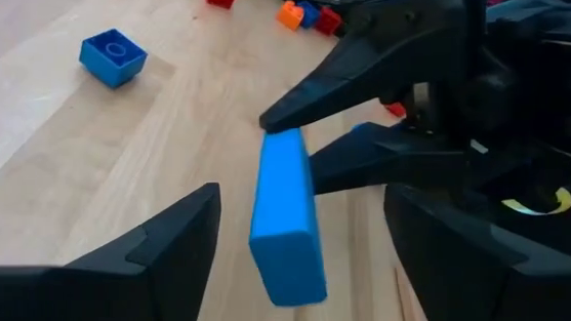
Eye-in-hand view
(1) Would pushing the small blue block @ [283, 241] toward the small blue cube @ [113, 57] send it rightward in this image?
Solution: no
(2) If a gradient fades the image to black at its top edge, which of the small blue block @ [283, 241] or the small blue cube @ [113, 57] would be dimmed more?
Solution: the small blue cube
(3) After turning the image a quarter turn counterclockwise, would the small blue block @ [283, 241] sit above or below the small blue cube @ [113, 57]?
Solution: above
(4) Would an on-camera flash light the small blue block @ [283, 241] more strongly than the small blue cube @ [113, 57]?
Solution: yes
